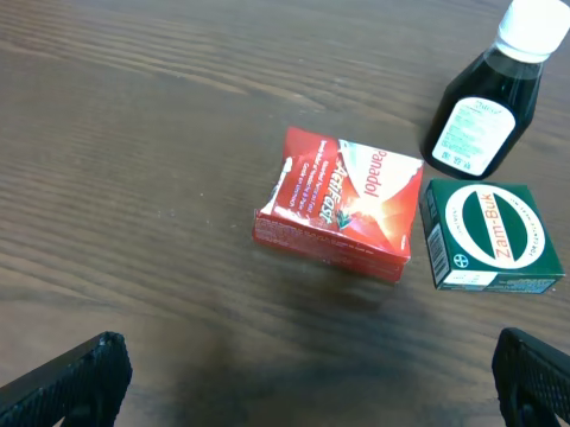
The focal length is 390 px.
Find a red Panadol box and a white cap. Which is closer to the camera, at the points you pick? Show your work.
Red Panadol box: pixel (337, 204), depth ≈ 20.9 cm
White cap: pixel (534, 29), depth ≈ 18.7 cm
Compare the depths: 18.7 < 20.9
Closer: white cap
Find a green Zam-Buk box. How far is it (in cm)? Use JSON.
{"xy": [493, 235], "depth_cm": 21.4}
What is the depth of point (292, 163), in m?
0.221
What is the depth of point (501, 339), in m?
0.087
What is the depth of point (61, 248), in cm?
21.6
